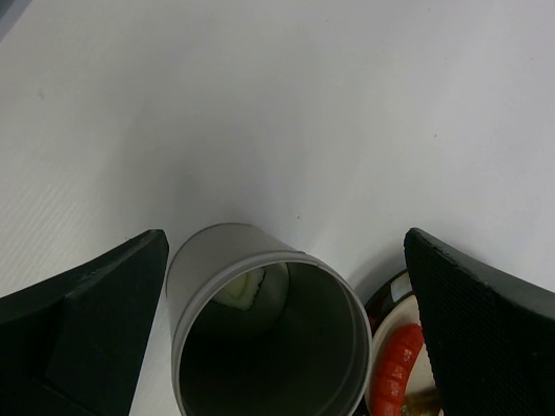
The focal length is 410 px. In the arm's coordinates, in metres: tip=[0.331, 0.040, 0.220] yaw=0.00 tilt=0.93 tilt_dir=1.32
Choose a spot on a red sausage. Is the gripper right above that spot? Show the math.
Red sausage: at (394, 364)
Where the gripper would land: (208, 213)
Error right in the picture ≈ 0.161 m
Error up in the picture ≈ -0.137 m
Picture right, in the arm's axes = (cos(yaw), sin(yaw)) = (cos(0.00), sin(0.00)) = (1.000, 0.000)
Picture up, in the arm's axes = (-sin(yaw), cos(yaw)) = (0.000, 1.000)
Move = error right × picture right + error up × picture up = 0.161 × (1.000, 0.000) + (-0.137) × (0.000, 1.000) = (0.161, -0.137) m
Target = tip + move = (0.331, 0.040) + (0.161, -0.137) = (0.492, -0.097) m
Length of the move = √(0.161² + (-0.137)²) = 0.211 m
Lined up (within 0.02 m)? 0.211 ≥ 0.02, so no
